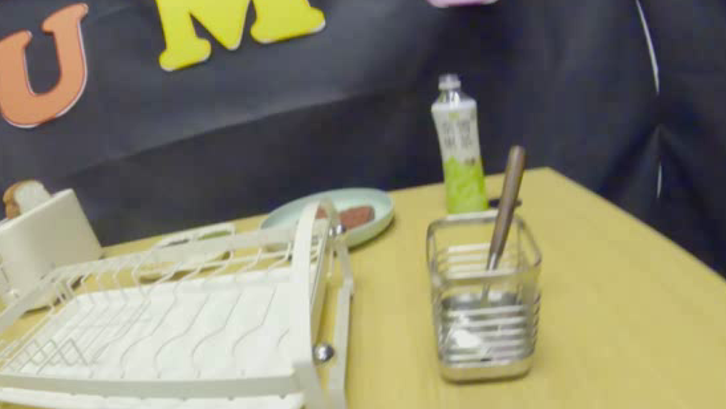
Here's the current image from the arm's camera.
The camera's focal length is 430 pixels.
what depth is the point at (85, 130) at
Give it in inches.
30.6 in
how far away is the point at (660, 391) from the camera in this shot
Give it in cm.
19.8 cm
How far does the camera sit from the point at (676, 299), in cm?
28.9 cm
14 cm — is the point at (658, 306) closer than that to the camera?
No
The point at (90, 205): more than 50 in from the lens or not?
No
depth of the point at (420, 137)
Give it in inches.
33.2 in
